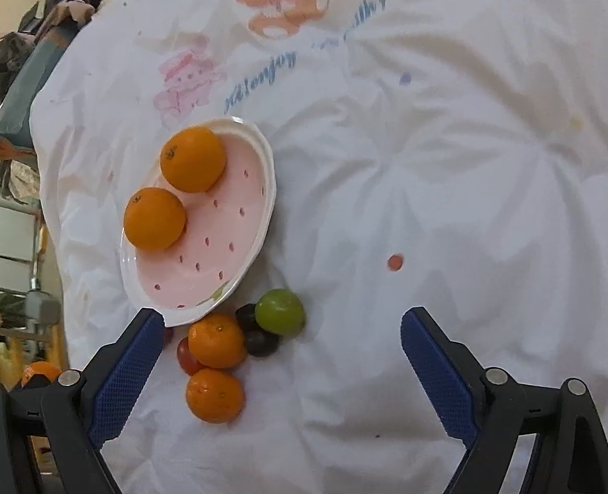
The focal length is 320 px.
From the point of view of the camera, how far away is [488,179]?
0.538 feet

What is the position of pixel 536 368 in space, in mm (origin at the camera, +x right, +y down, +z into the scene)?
(121, 65, 125)

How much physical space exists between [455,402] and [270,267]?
17.2 centimetres

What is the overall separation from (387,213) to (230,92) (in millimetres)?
213

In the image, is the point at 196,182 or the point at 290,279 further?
the point at 196,182

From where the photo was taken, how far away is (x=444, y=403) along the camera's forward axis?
0.263 ft

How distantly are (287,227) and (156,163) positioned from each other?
0.188 metres

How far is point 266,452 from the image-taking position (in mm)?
188

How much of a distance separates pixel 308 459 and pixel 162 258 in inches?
8.96

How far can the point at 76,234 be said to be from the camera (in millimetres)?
370

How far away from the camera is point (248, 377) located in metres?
0.222

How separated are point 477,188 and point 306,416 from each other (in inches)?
6.81

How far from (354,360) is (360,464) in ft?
0.217

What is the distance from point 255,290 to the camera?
23.6cm

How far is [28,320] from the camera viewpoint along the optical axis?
1.588 metres

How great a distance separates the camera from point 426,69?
7.57 inches

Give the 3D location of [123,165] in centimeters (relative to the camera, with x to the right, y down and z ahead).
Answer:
(-23.3, -10.3, 35.6)

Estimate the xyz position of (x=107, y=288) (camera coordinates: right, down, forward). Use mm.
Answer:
(-228, 53, 322)

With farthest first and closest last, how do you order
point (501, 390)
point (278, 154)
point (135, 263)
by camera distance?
point (135, 263) > point (278, 154) > point (501, 390)

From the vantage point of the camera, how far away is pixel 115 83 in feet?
1.408

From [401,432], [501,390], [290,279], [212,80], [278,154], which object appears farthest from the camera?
[212,80]

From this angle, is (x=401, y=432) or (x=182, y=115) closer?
(x=401, y=432)

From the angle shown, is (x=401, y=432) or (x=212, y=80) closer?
(x=401, y=432)
